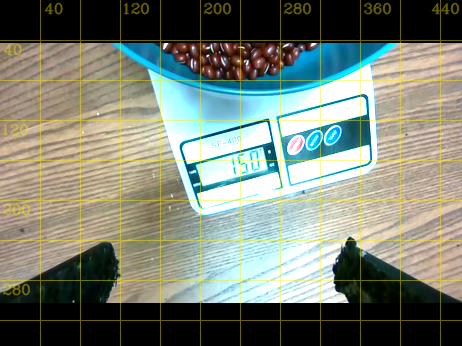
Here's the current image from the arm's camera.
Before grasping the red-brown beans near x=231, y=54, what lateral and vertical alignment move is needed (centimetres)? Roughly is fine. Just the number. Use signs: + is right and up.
[+0, +7]
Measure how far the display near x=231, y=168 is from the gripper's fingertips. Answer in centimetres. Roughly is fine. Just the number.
9
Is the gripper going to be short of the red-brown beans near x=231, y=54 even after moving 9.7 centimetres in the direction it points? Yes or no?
no
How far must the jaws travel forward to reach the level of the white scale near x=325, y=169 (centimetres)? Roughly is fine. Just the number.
10
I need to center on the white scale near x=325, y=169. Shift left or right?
right
